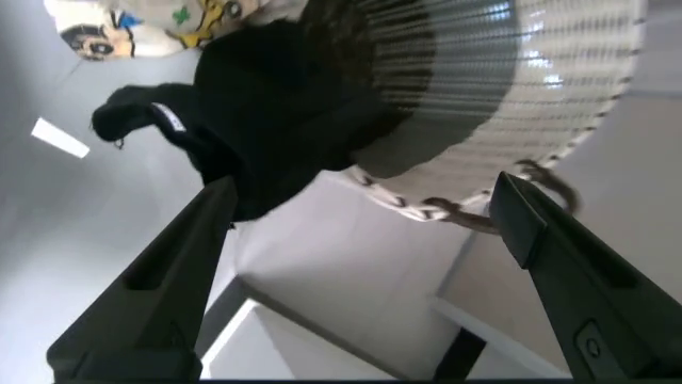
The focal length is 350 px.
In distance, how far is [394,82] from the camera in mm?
666

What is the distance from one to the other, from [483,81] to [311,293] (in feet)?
1.861

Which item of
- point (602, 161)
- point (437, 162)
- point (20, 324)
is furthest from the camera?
point (602, 161)

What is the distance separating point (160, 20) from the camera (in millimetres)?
165

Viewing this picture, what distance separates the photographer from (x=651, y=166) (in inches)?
33.88

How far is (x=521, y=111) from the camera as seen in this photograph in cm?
47.6

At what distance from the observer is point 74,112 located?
1.618 feet

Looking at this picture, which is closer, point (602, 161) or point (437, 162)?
point (437, 162)

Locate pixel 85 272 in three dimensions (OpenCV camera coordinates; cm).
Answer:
(-41.1, 13.1, 54.9)

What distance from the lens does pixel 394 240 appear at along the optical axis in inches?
35.96

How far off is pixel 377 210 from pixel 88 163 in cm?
59.6

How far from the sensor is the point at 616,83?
0.423m

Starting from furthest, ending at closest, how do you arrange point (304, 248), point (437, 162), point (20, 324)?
point (304, 248) → point (20, 324) → point (437, 162)

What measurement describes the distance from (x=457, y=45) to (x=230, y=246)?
21.82 inches

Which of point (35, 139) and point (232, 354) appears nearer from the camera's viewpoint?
point (35, 139)

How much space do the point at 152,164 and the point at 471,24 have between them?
1.855 feet

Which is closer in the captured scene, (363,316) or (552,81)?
(552,81)

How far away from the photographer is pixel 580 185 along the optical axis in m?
0.934

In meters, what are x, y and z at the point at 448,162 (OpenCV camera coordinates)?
(0.130, -0.035, 0.410)

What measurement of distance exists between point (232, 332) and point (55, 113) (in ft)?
1.426

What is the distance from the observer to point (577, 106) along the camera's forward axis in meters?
0.426

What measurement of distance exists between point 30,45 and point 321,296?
682 millimetres

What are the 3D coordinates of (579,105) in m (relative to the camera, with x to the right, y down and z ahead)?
(0.302, -0.109, 0.427)
